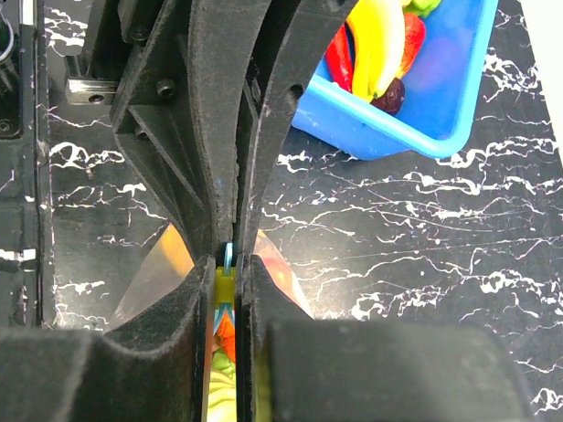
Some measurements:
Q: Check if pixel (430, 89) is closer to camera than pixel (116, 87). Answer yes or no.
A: no
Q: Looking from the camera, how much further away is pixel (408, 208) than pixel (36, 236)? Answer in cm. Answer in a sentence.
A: The camera's distance to pixel (408, 208) is greater than its distance to pixel (36, 236) by 15.2 centimetres.
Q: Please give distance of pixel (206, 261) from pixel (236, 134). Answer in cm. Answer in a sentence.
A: The segment joining pixel (206, 261) and pixel (236, 134) has a length of 4.6 centimetres.
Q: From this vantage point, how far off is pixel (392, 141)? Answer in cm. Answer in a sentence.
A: The distance between the lens and pixel (392, 141) is 42.2 centimetres.
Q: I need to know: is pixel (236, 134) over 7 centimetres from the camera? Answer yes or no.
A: yes
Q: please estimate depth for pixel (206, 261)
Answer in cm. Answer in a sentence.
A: In camera coordinates, pixel (206, 261) has a depth of 13.6 centimetres.
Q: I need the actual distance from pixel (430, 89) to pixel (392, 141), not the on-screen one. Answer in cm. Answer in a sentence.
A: The distance separating pixel (430, 89) and pixel (392, 141) is roughly 9.8 centimetres.
